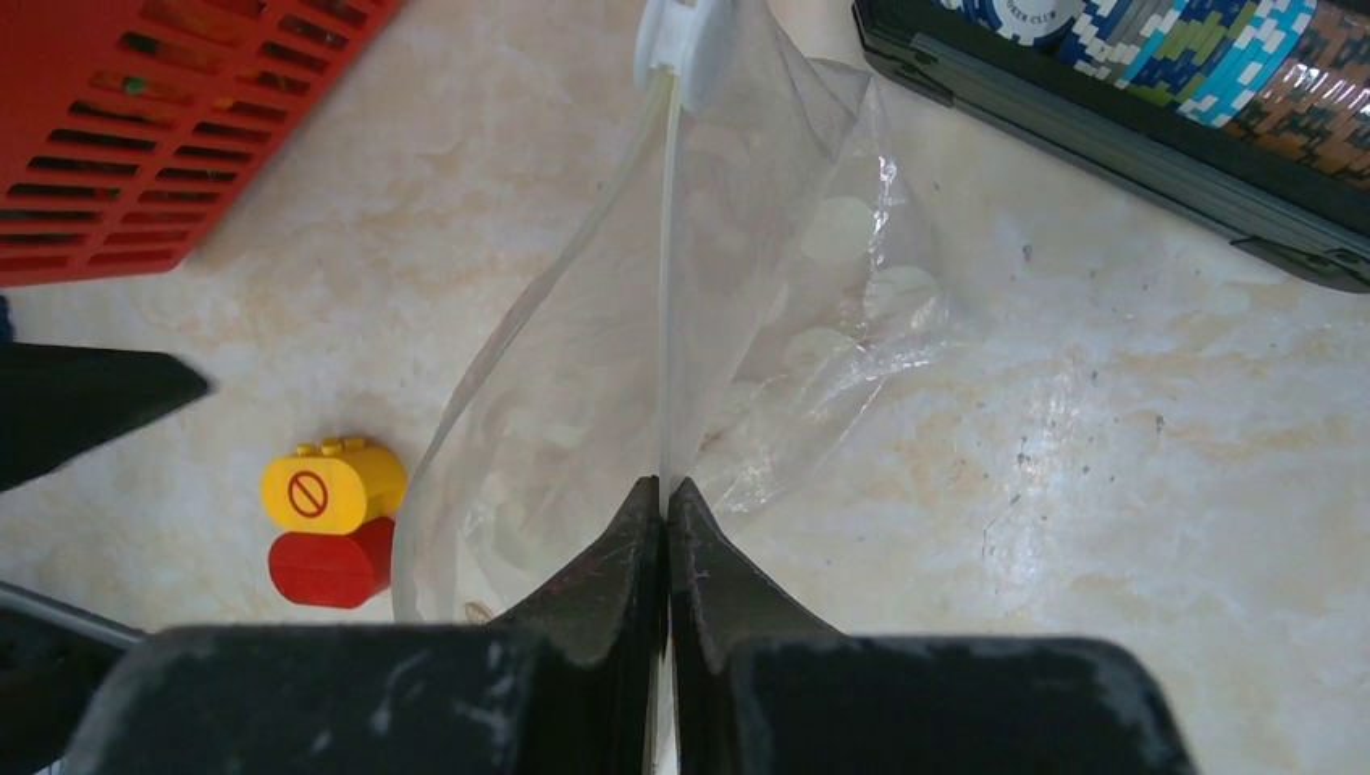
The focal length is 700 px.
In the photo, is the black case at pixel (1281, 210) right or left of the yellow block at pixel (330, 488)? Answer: Right
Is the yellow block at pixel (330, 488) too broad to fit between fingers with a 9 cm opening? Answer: No
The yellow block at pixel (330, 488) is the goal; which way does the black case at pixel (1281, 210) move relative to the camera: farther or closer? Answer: Farther
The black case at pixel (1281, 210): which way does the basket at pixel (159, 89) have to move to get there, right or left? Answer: Right
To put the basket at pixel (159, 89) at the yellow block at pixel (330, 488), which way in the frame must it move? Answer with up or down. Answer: Down
